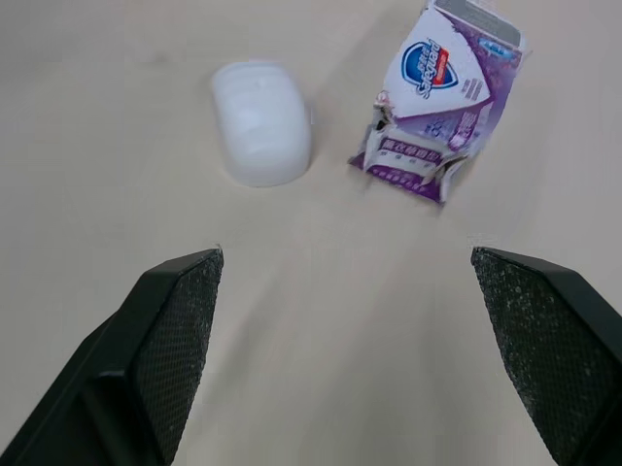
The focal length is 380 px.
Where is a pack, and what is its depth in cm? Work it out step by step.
Position in the image: (437, 108)
Endpoints: (388, 71), (495, 124)
Size in pixels = √((495 − 388)² + (124 − 71)²) = 119 px
True size ≈ 4.6 cm
Depth = focal length × true size ÷ size in pixels = 380 × 4.6 ÷ 119 = 14.7 cm
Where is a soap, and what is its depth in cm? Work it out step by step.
Position in the image: (260, 121)
Endpoints: (219, 131), (308, 113)
Size in pixels = √((308 − 219)² + (131 − 113)²) = 91 px
True size ≈ 3.9 cm
Depth = focal length × true size ÷ size in pixels = 380 × 3.9 ÷ 91 = 16.3 cm
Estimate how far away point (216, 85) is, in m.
0.166
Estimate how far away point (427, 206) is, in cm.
16.6
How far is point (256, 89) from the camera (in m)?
0.160
